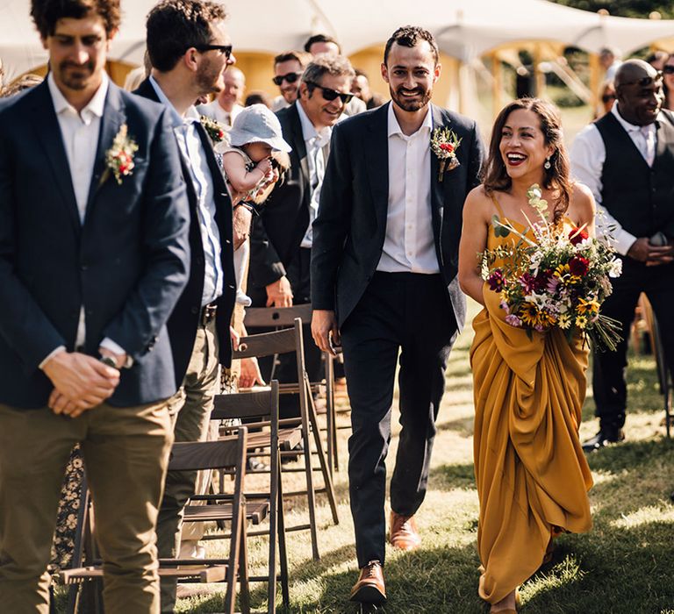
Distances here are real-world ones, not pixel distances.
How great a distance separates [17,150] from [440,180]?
2.46m

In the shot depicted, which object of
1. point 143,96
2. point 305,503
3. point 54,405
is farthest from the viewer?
point 305,503

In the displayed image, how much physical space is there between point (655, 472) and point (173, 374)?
4334 mm

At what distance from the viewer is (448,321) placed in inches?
217

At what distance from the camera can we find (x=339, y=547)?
6.00m

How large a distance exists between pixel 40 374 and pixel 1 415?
20 cm

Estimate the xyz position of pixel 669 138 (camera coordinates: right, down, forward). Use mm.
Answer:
(2218, -1128, 7512)

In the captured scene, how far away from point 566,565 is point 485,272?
1559 mm

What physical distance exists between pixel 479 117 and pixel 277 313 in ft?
79.5

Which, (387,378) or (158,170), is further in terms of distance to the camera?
(387,378)

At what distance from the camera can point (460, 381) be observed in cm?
1048

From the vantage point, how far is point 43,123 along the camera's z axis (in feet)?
11.4

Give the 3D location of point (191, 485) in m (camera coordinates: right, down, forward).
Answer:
(-0.60, 0.73, 4.61)

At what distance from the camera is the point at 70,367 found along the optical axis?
3.39m

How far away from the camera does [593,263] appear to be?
4902 millimetres

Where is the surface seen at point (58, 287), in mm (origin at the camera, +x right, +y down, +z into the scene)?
(-860, -61, 3473)

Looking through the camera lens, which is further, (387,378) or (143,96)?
(387,378)

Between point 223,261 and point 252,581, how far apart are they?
57.0 inches

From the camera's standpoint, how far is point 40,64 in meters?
13.7

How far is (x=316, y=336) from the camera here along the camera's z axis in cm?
559

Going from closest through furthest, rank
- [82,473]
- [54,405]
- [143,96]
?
[54,405]
[143,96]
[82,473]

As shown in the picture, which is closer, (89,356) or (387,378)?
(89,356)

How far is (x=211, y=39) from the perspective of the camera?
426 cm
